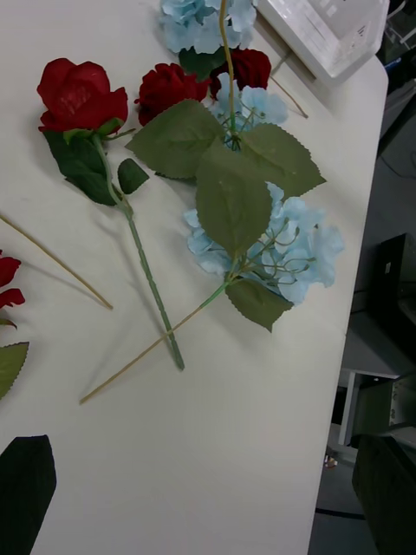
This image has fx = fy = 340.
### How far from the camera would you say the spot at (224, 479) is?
around 13.5in

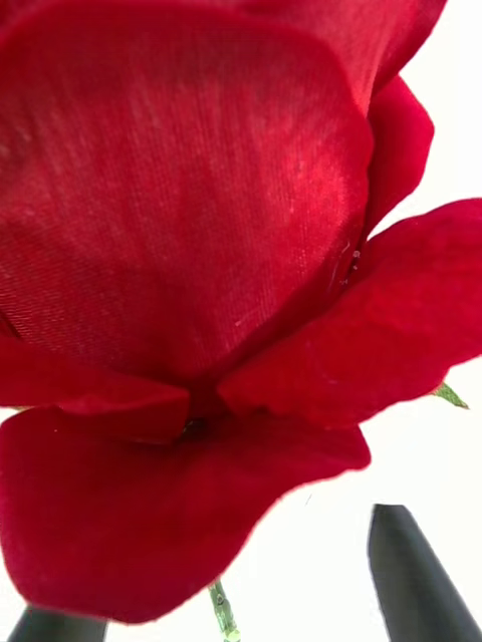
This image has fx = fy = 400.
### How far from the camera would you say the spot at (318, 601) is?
around 4.8in

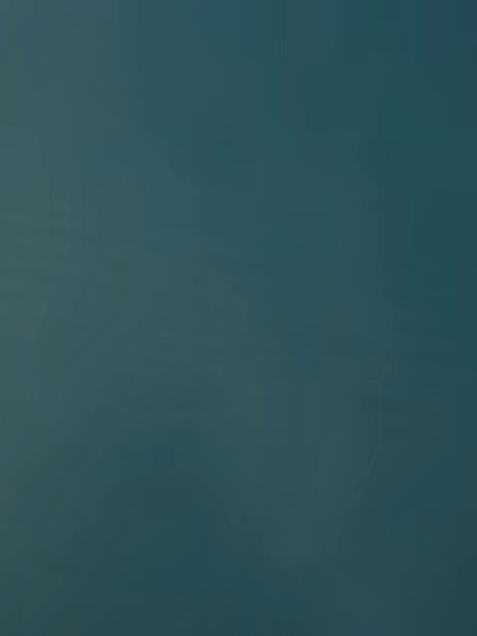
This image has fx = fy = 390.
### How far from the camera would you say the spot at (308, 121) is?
around 3.9in

